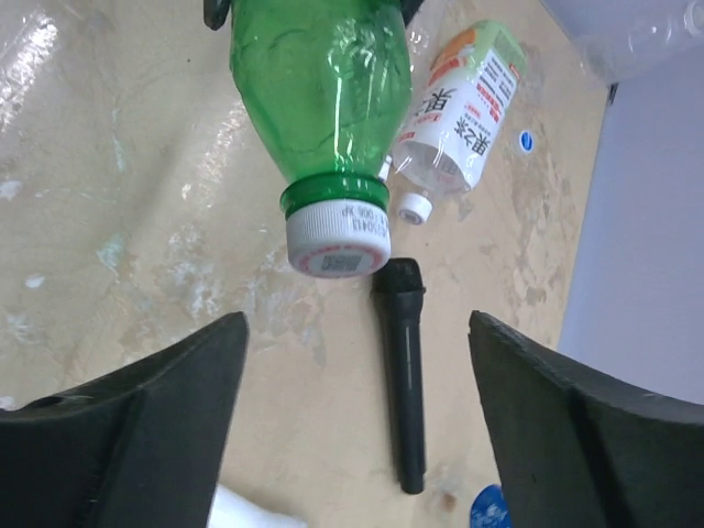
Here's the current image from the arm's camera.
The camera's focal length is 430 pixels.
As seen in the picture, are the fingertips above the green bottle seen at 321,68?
No
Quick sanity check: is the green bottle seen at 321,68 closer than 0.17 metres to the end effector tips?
Yes
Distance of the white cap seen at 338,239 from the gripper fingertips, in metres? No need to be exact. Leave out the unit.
0.05
